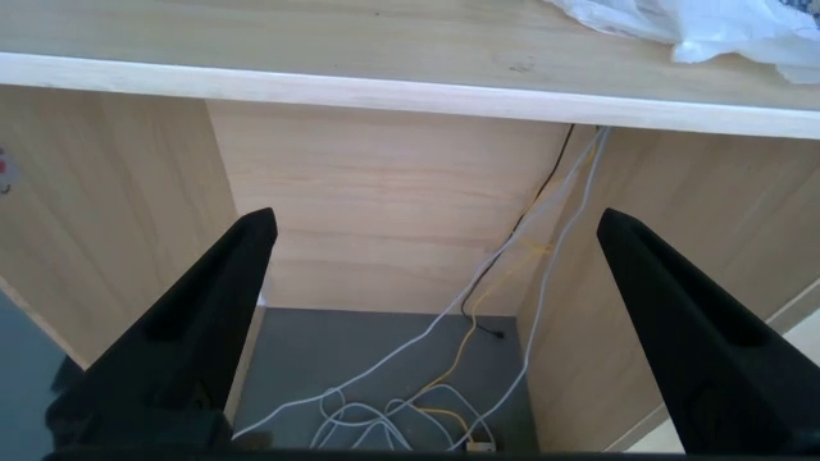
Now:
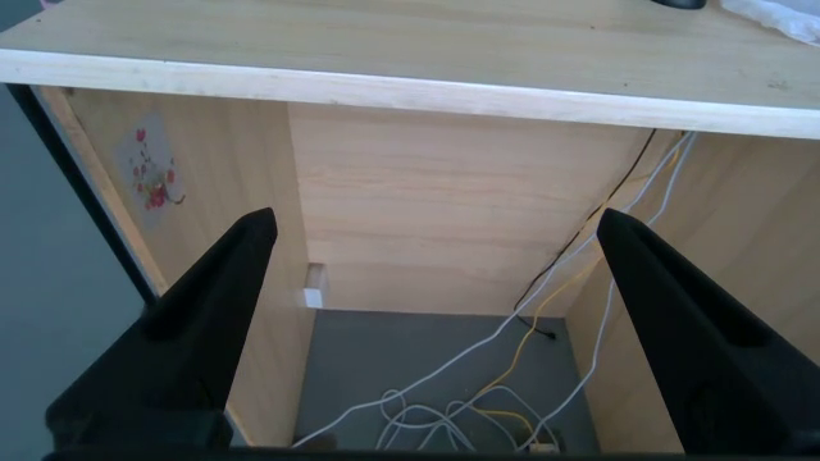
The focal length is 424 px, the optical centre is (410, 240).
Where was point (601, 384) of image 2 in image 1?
[540, 383]
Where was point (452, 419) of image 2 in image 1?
[390, 417]
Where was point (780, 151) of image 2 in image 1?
[672, 144]
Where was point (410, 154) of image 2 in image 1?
[332, 151]
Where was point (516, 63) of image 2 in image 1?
[238, 46]
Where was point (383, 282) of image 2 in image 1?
[326, 279]
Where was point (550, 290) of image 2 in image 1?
[494, 288]
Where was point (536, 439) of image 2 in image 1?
[470, 438]
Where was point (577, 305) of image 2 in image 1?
[523, 304]
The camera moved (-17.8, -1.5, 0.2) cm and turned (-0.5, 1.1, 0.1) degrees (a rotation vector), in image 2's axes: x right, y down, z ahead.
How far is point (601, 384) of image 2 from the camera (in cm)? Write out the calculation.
Match in image 1: (540, 383)
Lens distortion: small
With the camera's turn undone = (540, 383) rotated by (0.5, -1.1, -0.1) degrees = (531, 378)
Disparity in x = 531 − 601 = -70 px
Pixels from centre = 531 − 410 = 121 px
Depth = (focal length × move right − pixels from centre × move ahead) ÷ disparity = (424 × (-17.8) − 121 × 0.2) ÷ (-70) = (-7547.2 − 24.2) ÷ (-70) = -7571.4 ÷ (-70) = 108.2 cm
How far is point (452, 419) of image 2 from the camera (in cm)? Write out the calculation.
Match in image 1: (390, 417)
Lens distortion: small
With the camera's turn undone = (390, 417) rotated by (0.5, -1.1, -0.1) degrees = (382, 413)
Disparity in x = 382 − 452 = -70 px
Pixels from centre = 382 − 410 = -28 px
Depth = (focal length × move right − pixels from centre × move ahead) ÷ disparity = (424 × (-17.8) − (-28) × 0.2) ÷ (-70) = (-7547.2 − (-5.6)) ÷ (-70) = -7541.6 ÷ (-70) = 107.7 cm
